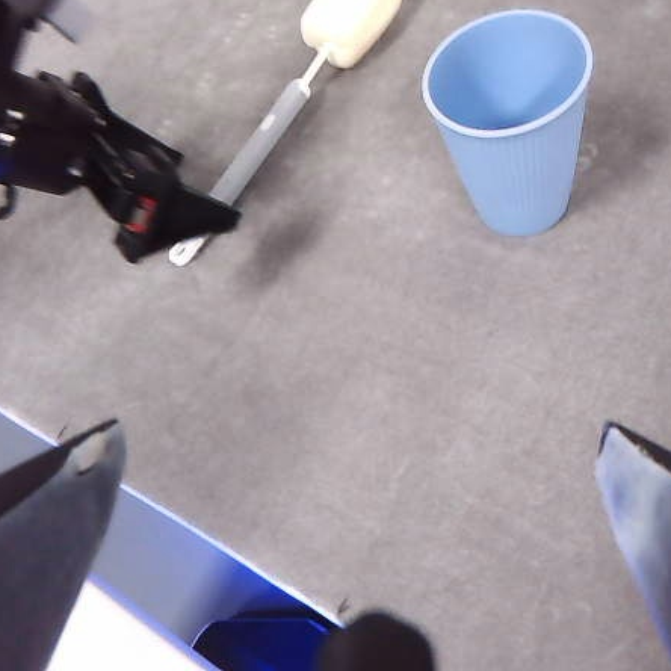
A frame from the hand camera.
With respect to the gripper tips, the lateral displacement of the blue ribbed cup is 79 millimeters to the right.
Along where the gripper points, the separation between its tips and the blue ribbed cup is 285 millimeters.
